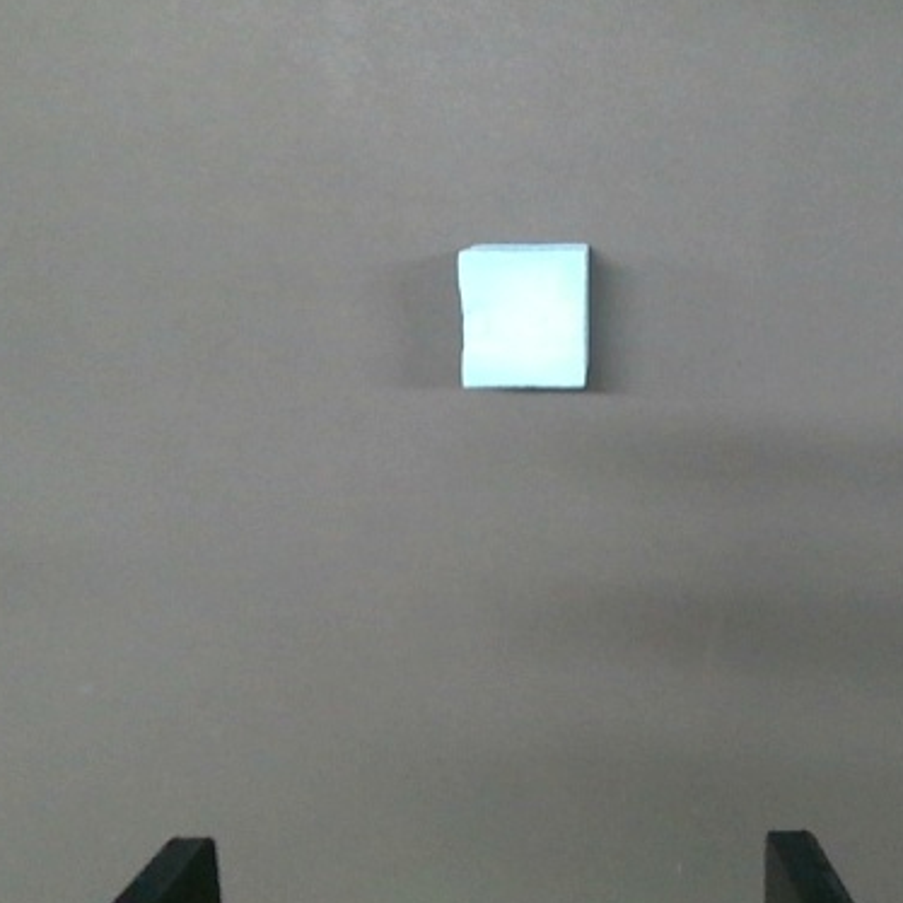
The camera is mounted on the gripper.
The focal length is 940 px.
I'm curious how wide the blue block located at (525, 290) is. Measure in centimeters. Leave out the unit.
5.7
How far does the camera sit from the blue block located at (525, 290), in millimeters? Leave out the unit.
431
